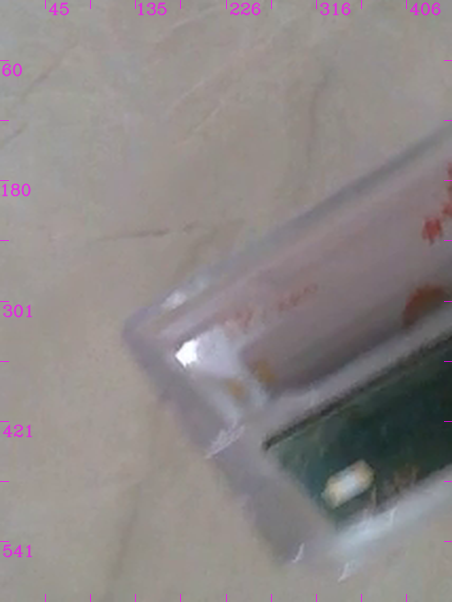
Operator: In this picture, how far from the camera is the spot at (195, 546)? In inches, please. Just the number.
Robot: 9.5
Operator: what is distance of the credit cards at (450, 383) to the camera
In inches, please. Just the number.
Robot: 7.3
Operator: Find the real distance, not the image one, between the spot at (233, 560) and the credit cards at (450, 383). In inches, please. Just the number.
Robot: 3.7
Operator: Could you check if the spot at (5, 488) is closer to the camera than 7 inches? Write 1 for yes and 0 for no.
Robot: 0
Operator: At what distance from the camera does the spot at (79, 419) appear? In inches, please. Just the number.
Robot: 9.8
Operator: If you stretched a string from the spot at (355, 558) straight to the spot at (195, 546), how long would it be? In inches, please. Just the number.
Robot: 1.8
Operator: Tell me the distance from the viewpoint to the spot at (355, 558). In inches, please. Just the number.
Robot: 9.2
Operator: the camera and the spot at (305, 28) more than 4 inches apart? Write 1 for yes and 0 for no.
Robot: 1
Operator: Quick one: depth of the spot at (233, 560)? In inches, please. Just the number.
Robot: 9.4
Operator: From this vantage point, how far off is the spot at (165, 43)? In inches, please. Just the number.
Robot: 9.7
